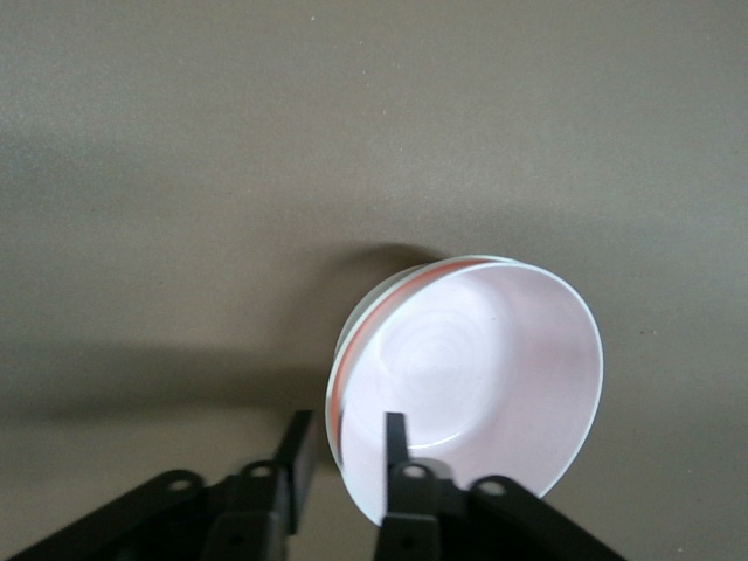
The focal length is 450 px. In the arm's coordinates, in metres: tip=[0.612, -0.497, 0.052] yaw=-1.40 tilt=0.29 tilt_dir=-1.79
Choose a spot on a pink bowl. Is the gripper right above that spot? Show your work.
Pink bowl: pixel (478, 375)
Where the gripper would land: (348, 454)
Offset right in the picture ~ 0.071 m
Offset up in the picture ~ 0.008 m
Picture right, in the arm's axes = (cos(yaw), sin(yaw)) = (cos(-1.40), sin(-1.40)) = (0.170, -0.985)
Picture up, in the arm's axes = (-sin(yaw), cos(yaw)) = (0.985, 0.170)
Move = offset right * picture right + offset up * picture up = 0.071 * (0.170, -0.985) + 0.008 * (0.985, 0.170) = (0.020, -0.069) m
Target = tip + move = (0.612, -0.497) + (0.020, -0.069) = (0.632, -0.566) m
Length of the move = sqrt(0.020**2 + (-0.069)**2) = 0.072 m
Lined up (within 0.02 m)? 0.072 >= 0.02, so no
